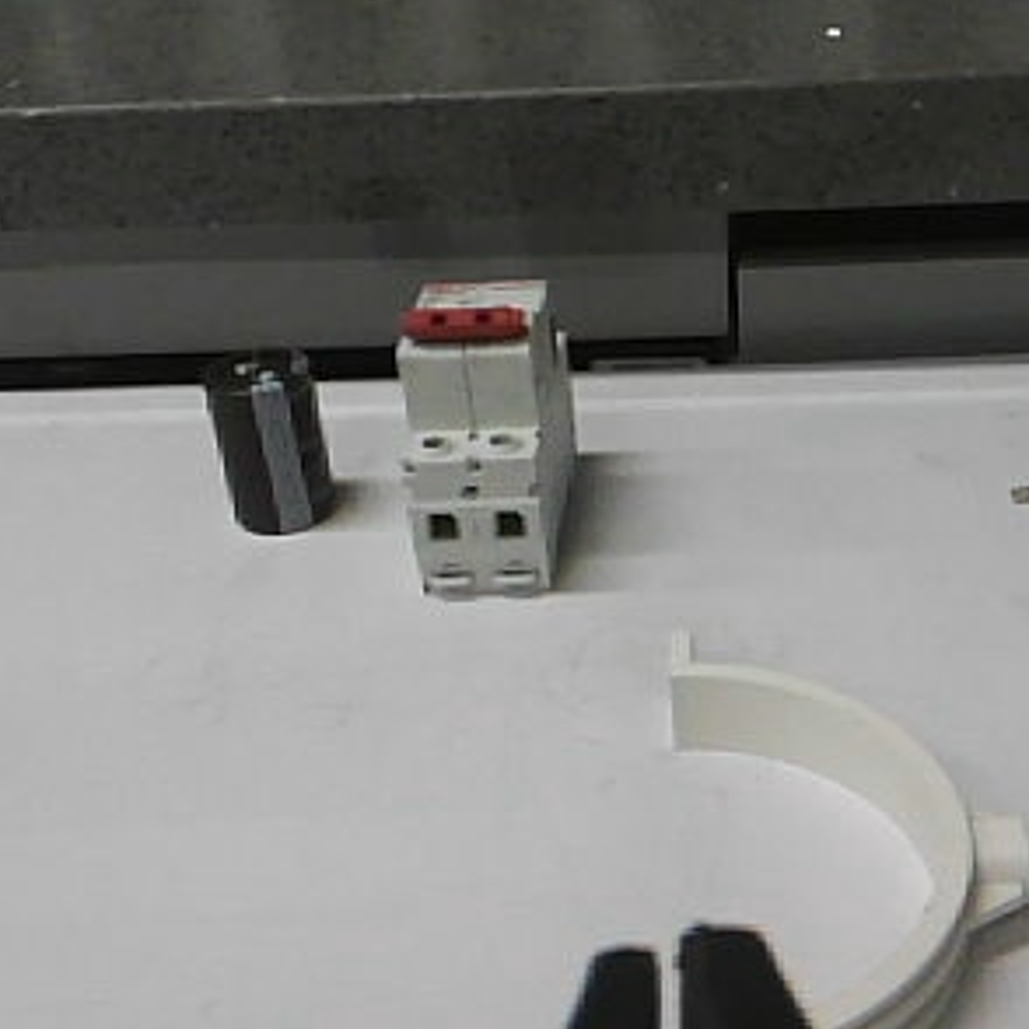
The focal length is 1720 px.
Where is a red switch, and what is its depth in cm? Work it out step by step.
Location: (484, 453)
Edge pixels: (480, 283), (498, 598)
Size in the image = sqrt((498 - 480)**2 + (598 - 283)**2) = 316 px
Real size ~ 8.3 cm
Distance from the camera = focal length * real size / size in the image = 1720 * 8.3 / 316 = 45.2 cm
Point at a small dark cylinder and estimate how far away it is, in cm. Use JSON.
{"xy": [271, 442], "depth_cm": 47.9}
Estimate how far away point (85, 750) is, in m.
0.412
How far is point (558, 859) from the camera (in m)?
0.369
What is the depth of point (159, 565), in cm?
48.2
